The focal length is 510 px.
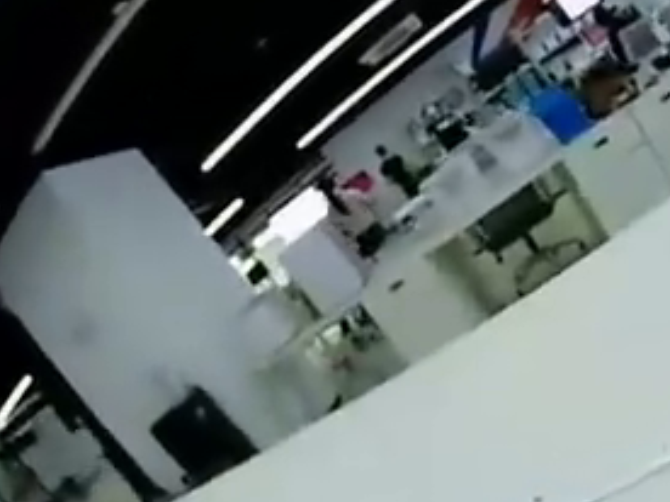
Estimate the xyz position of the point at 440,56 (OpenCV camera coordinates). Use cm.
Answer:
(134.2, -247.2, 607.6)

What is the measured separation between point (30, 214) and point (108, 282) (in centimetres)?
75.6

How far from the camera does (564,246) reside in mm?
3066

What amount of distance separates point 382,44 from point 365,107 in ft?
2.83

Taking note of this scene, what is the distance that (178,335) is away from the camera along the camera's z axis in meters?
2.88

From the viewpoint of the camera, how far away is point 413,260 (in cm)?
237.3

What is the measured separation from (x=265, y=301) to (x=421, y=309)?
0.84 metres

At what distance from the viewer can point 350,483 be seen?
771mm

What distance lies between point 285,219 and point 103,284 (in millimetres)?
2730

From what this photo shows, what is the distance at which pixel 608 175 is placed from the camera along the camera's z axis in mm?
2002

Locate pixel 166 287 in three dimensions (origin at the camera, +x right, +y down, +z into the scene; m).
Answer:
(-1.033, 0.206, 3.046)

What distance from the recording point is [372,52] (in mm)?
6155

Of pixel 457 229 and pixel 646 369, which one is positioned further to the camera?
pixel 457 229

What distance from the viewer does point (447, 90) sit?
616.0cm

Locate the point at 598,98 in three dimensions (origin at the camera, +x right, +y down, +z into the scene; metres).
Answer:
(1.178, -0.733, 2.035)

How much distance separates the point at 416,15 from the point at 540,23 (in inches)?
64.44

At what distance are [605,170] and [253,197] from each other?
4.79 meters

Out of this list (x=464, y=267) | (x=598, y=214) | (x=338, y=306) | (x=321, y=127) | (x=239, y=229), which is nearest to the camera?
(x=598, y=214)

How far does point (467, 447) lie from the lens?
0.65 meters

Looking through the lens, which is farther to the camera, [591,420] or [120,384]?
[120,384]

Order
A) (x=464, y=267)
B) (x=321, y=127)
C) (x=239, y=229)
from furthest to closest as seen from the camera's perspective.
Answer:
1. (x=321, y=127)
2. (x=239, y=229)
3. (x=464, y=267)

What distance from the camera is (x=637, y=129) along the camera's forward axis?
1908mm

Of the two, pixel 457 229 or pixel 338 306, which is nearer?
pixel 457 229
